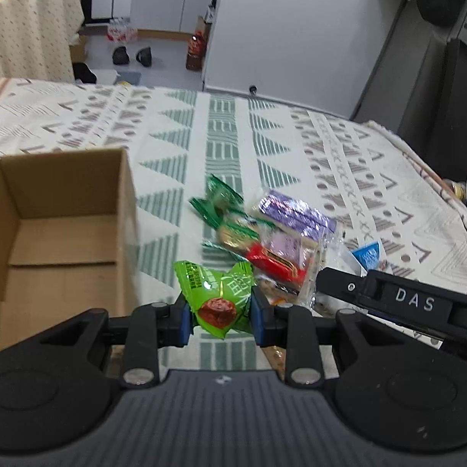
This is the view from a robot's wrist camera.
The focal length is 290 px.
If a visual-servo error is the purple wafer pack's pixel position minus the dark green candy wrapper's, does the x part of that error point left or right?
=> Right.
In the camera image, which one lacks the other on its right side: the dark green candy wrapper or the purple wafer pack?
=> The purple wafer pack.
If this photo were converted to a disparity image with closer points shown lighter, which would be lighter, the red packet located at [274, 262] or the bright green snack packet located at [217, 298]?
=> The bright green snack packet.
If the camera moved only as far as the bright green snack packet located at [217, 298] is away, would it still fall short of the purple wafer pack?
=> Yes.
